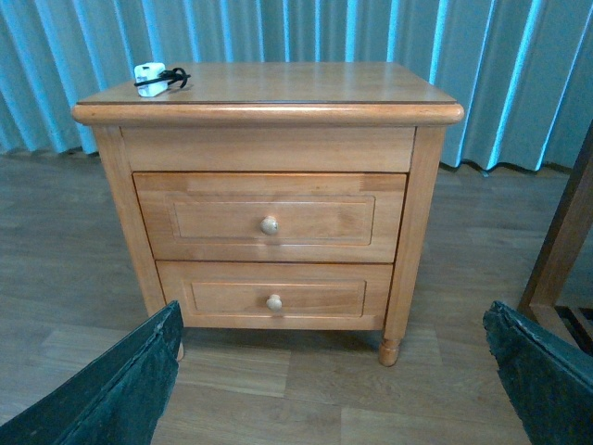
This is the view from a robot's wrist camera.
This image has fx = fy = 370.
The round knob at <270, 225> sits 42.2 cm from the gripper's fingertips.
